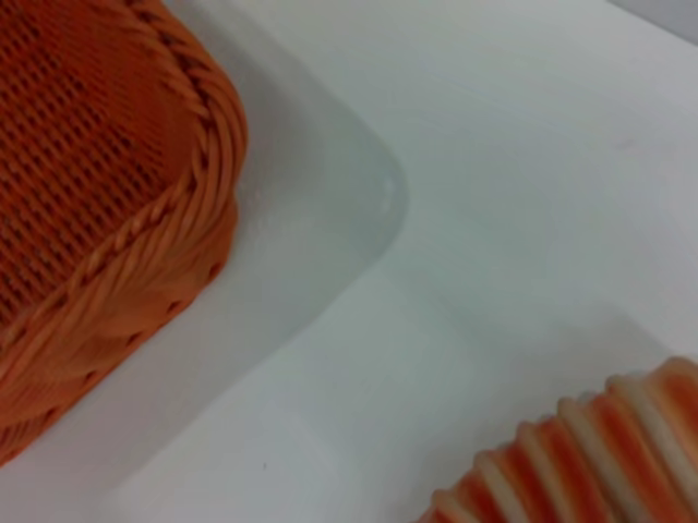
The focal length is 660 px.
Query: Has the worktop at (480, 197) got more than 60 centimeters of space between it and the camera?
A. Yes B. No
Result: B
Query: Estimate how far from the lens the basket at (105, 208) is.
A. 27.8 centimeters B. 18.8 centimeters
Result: A
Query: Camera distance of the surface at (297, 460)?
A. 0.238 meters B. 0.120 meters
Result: A
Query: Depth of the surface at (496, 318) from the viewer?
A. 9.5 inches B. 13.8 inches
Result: A
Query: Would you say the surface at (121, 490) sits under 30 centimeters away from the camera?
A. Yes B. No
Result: A
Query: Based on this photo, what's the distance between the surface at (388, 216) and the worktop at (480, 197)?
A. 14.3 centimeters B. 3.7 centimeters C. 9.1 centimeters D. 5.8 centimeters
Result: B
